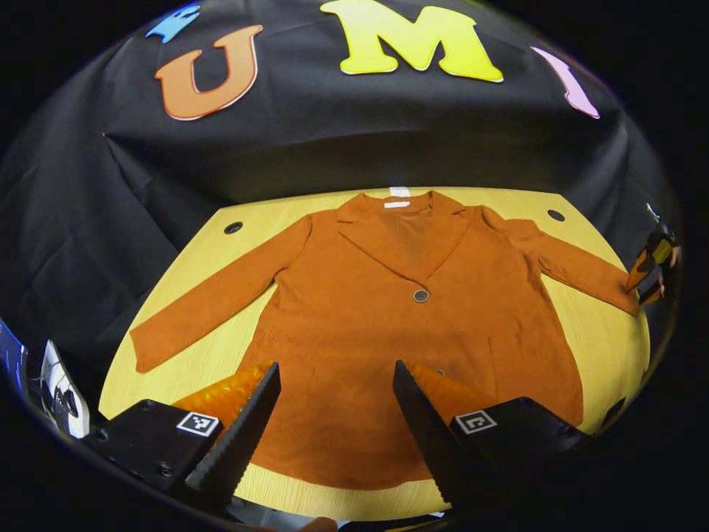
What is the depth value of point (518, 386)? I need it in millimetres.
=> 178 millimetres from the camera.
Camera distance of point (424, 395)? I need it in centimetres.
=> Approximately 9.6 centimetres.
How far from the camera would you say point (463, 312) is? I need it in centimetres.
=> Somewhere near 26.8 centimetres.
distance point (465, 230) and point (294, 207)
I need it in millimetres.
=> My estimate is 397 millimetres.
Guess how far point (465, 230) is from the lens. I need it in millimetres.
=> It's roughly 384 millimetres from the lens.
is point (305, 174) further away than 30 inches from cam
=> no
